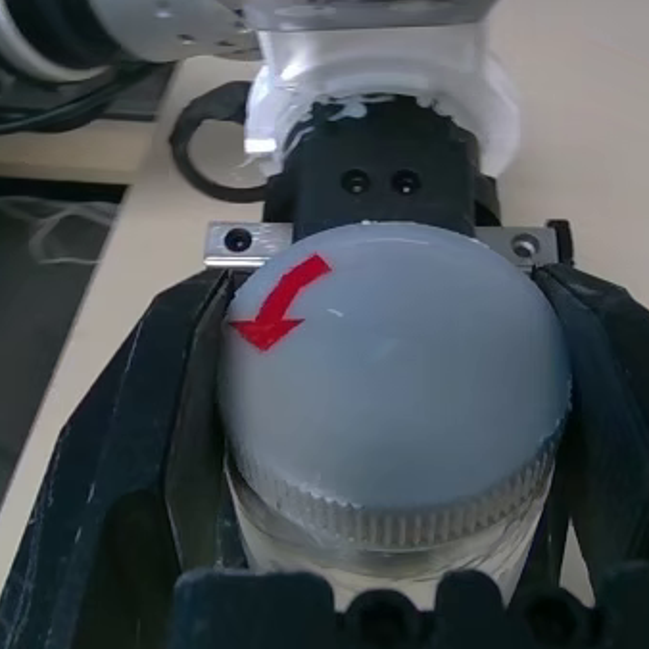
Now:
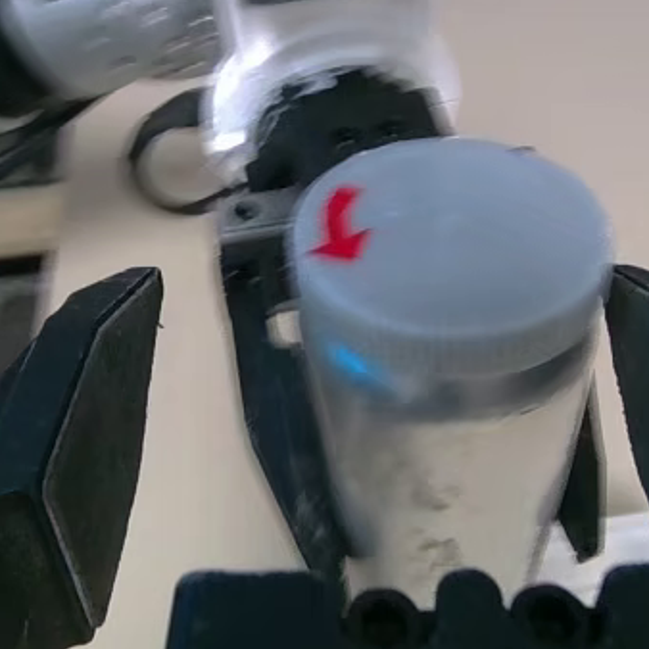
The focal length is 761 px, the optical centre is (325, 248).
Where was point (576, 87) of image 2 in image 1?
out of view
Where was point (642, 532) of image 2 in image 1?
out of view
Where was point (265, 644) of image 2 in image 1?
on the gripper
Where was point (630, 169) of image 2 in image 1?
out of view
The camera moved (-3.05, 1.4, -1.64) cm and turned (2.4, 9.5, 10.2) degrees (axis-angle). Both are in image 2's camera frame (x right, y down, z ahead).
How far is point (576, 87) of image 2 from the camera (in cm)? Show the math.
Same point in image 1: out of view, so can't triangulate
Estimated depth ~ 58.5 cm
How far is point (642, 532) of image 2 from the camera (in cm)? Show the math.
Same point in image 1: out of view, so can't triangulate
Estimated depth ~ 29.9 cm
